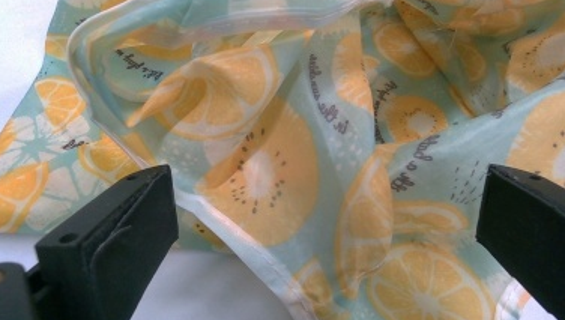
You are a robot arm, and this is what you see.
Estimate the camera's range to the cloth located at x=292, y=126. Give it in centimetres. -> About 7.9 centimetres.
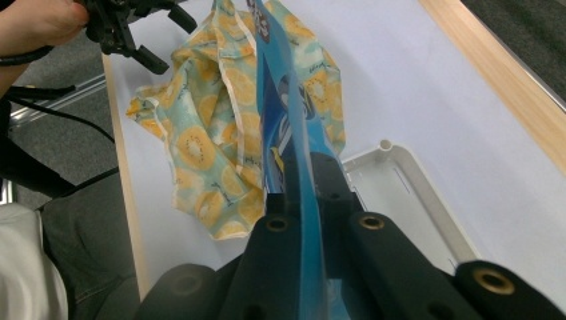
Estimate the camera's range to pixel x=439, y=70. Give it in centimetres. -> About 40.1 centimetres.
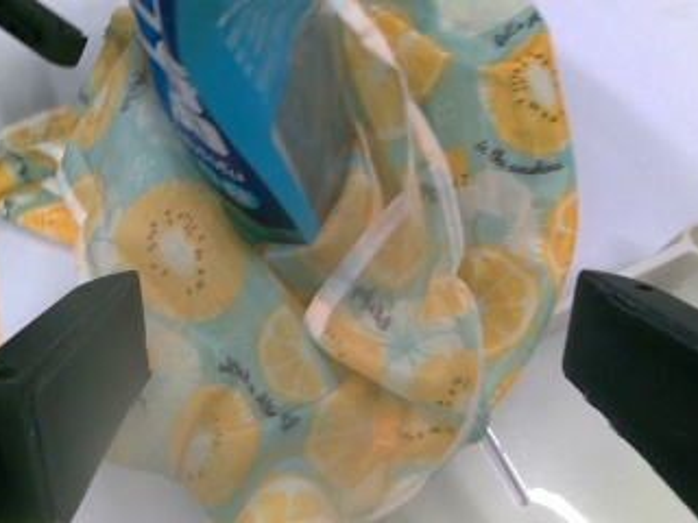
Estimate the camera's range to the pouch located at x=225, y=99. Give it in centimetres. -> About 10.6 centimetres.
